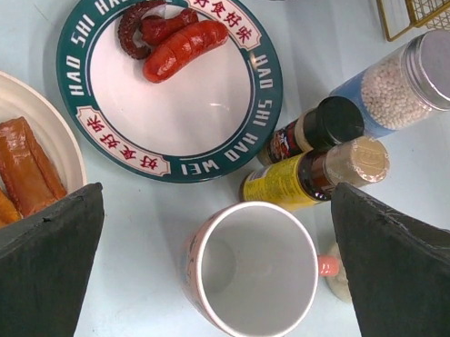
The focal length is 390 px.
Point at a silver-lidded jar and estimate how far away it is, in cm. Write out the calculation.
Pixel: (423, 81)
Endpoints: (390, 55), (428, 116)
Size in pixels = sqrt((428 - 390)^2 + (116 - 55)^2) = 72 px
Actual size ≈ 5.3 cm
Distance from the camera = focal length * actual size / size in pixels = 390 * 5.3 / 72 = 28.7 cm
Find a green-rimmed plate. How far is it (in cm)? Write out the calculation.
Pixel: (182, 129)
Endpoints: (77, 4), (260, 146)
Size in pixels = sqrt((260 - 77)^2 + (146 - 4)^2) = 232 px
Actual size ≈ 19.7 cm
Distance from the camera = focal length * actual size / size in pixels = 390 * 19.7 / 232 = 33.1 cm
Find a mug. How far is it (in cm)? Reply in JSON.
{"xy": [248, 256], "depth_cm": 30.7}
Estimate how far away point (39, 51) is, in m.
0.328
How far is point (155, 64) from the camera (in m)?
0.330
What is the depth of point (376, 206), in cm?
11.2
